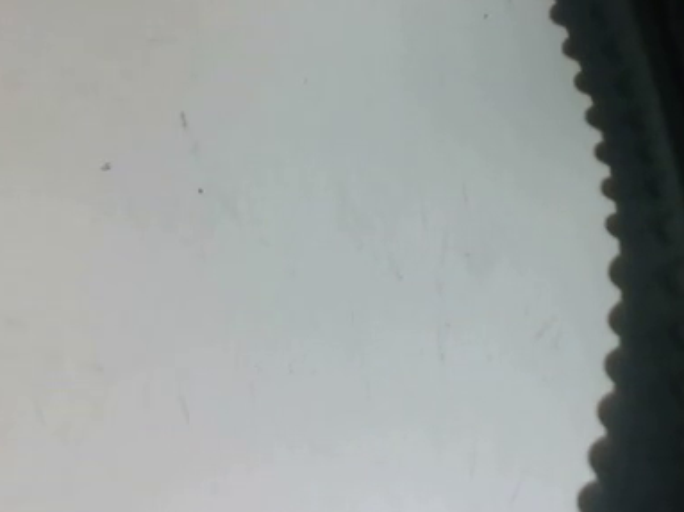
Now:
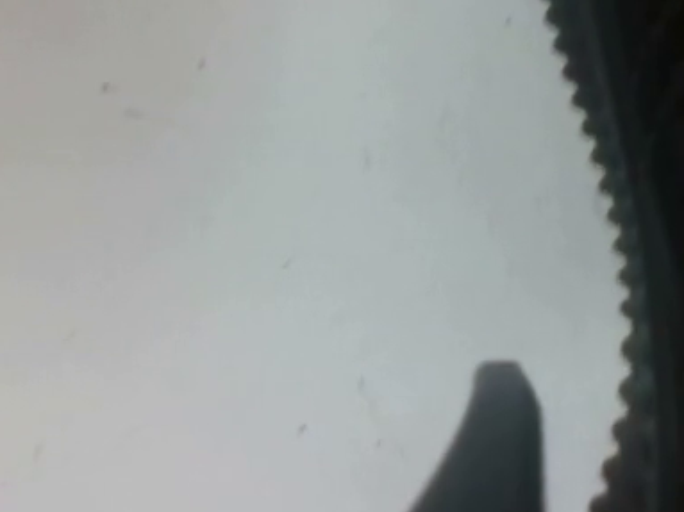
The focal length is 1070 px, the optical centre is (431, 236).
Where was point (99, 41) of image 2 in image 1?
out of view
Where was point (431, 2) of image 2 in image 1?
out of view
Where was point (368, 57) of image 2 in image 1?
out of view
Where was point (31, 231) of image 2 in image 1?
out of view
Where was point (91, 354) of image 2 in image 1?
out of view
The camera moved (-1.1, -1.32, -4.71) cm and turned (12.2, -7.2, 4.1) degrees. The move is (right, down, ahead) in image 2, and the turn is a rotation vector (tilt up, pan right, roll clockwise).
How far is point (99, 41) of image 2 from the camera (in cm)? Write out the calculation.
Match in image 1: out of view, so can't triangulate
Depth ≈ 34.9 cm
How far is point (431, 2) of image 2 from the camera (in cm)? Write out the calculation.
Match in image 1: out of view, so can't triangulate
Depth ≈ 38.6 cm
